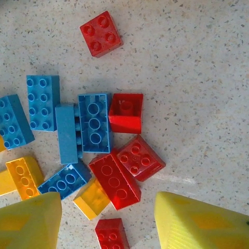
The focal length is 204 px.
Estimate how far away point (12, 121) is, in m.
0.246
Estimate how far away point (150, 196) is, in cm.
24.4
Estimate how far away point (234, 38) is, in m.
0.184
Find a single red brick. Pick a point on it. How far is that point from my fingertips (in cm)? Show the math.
Where the fingertips would meet: pixel (107, 201), depth ≈ 9.3 cm
Single red brick: pixel (100, 33), depth ≈ 19.6 cm
Forward = object depth − fingertip depth = 19.6 − 9.3 = 10.3 cm
Right of the fingertips ≈ -0.5 cm
Down from the fingertips ≈ -12.4 cm
Straight-line distance = √(forward² + right² + down²) = √(10.3² + (-0.5)² + (-12.4)²) = 16.1 cm
